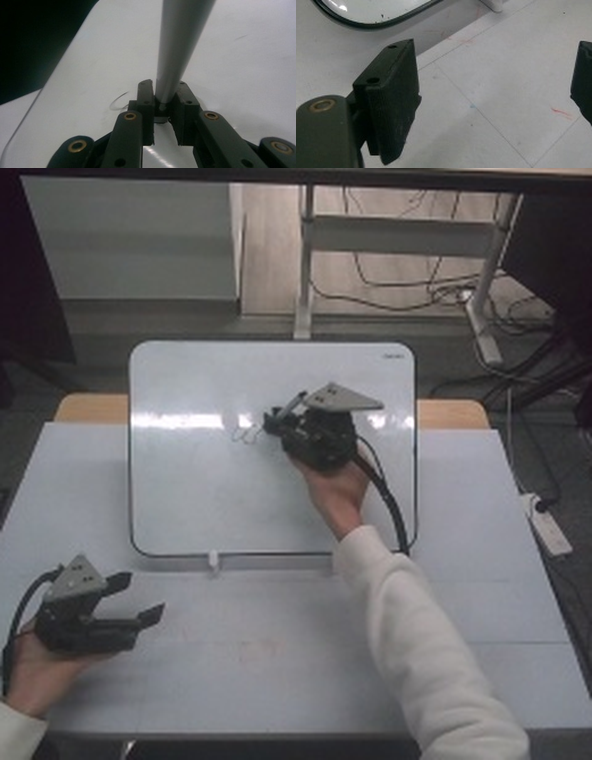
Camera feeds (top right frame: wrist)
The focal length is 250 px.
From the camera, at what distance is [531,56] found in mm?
173

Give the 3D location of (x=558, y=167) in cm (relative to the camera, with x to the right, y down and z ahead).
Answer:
(6.5, 4.7, 13.2)

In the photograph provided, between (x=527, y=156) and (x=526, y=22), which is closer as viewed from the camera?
(x=527, y=156)

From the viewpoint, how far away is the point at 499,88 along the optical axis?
0.524 ft

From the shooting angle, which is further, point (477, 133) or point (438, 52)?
point (438, 52)

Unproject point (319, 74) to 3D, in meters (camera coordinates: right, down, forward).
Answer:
(-0.078, -0.006, 0.169)

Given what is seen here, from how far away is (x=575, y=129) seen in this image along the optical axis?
0.142m

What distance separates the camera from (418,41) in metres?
0.182

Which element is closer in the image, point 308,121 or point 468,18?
point 308,121

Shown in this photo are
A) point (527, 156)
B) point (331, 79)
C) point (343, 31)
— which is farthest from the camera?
point (343, 31)

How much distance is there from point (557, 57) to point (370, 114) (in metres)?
0.142

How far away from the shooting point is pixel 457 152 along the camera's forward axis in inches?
5.46

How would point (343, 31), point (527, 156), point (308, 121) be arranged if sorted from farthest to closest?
point (343, 31) > point (527, 156) > point (308, 121)

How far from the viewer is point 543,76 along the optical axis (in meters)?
0.163

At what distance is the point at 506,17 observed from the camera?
194 mm

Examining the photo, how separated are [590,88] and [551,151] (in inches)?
2.48

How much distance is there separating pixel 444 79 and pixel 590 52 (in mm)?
96

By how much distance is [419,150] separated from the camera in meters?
0.141

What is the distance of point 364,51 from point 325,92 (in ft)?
0.120

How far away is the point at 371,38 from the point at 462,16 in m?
0.070

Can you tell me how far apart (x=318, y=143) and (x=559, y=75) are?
0.150 meters

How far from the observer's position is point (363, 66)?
171mm

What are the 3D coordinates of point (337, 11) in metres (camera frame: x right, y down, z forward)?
(-0.055, -0.038, 0.139)
